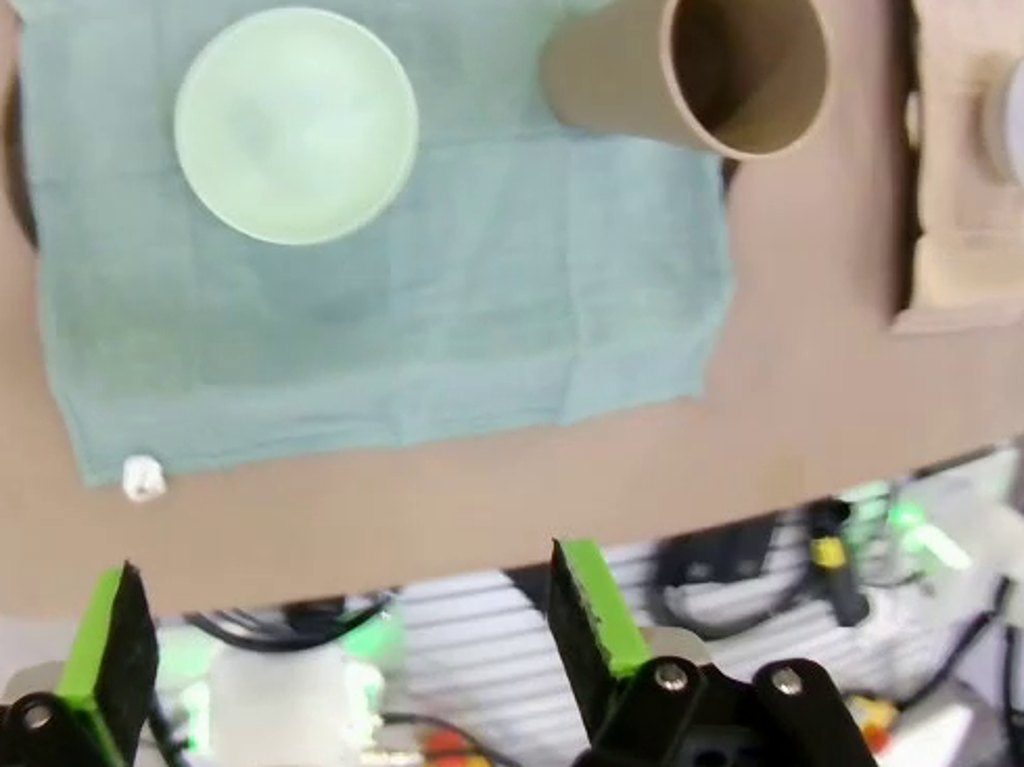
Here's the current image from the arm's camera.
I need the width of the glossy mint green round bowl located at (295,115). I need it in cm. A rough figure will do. 12cm
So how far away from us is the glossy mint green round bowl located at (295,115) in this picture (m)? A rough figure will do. 0.36m
